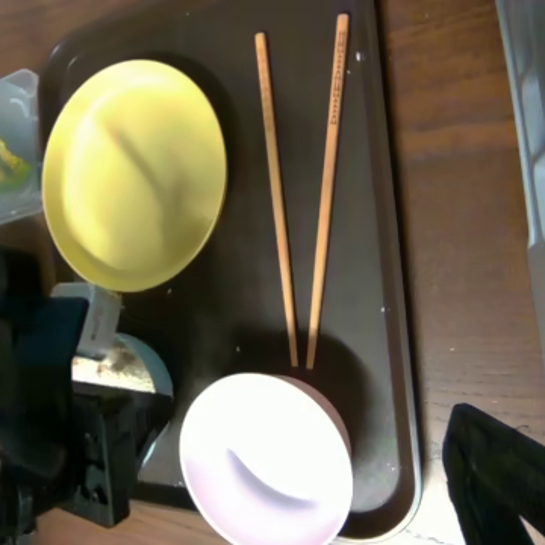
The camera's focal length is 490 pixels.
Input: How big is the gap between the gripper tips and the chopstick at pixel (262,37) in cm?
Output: 32.7
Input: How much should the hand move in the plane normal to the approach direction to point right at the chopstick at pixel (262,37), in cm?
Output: right: 3.4 / up: 7.7
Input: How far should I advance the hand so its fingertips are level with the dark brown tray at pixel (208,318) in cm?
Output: 26.0
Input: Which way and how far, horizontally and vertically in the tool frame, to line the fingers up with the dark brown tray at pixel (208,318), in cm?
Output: left: 0.5 / down: 12.2
